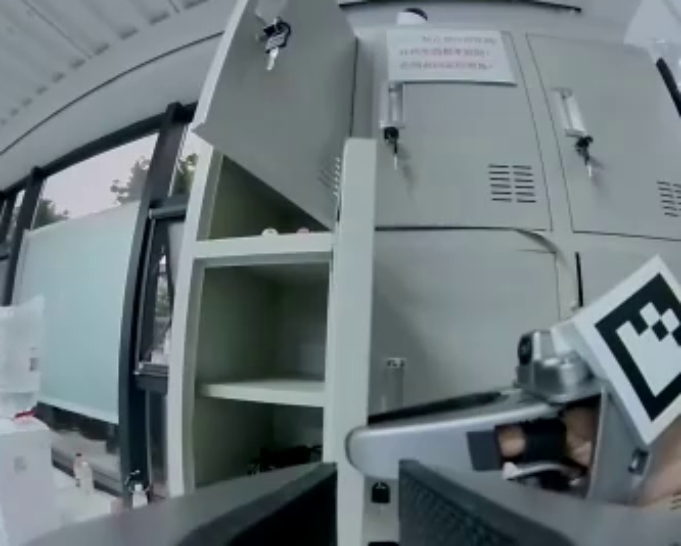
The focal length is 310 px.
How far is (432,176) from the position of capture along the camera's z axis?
43.5 cm

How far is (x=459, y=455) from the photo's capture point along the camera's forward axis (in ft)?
0.389

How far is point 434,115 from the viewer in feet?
1.511

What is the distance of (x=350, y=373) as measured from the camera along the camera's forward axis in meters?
0.167

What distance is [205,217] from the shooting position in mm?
539

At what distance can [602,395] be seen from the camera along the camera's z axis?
0.311 ft

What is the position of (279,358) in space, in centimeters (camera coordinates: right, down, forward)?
(-15.8, 21.6, 75.8)

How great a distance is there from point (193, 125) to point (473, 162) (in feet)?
1.214

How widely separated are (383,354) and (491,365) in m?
0.141

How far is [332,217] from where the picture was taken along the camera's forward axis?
43.1 centimetres

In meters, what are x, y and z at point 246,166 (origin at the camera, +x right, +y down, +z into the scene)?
(-0.094, -0.107, 0.301)

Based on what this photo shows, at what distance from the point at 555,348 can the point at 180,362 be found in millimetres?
507

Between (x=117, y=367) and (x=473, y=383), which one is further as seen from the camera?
(x=117, y=367)

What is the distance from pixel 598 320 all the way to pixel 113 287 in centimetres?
204.1

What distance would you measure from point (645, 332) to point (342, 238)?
166mm

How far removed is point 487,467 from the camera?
0.113m

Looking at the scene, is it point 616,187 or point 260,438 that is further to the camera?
point 260,438

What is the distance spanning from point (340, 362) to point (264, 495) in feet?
0.315

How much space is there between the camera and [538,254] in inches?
14.70

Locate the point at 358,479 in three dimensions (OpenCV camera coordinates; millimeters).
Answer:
(9, 116, 150)

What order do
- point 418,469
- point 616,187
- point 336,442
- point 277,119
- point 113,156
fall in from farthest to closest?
point 113,156
point 616,187
point 277,119
point 336,442
point 418,469

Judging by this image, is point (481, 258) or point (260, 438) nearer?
point (481, 258)

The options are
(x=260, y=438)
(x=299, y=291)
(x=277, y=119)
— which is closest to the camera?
(x=277, y=119)
